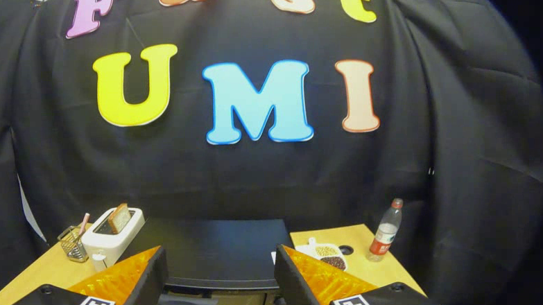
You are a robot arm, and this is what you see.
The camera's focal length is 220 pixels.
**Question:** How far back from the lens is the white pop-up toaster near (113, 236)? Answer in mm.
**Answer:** 362 millimetres

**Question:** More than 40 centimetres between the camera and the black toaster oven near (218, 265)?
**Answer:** nope

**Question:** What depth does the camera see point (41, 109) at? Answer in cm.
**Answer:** 51 centimetres

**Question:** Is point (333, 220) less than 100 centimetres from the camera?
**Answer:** yep

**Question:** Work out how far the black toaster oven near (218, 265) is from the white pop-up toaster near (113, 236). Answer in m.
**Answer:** 0.26 metres

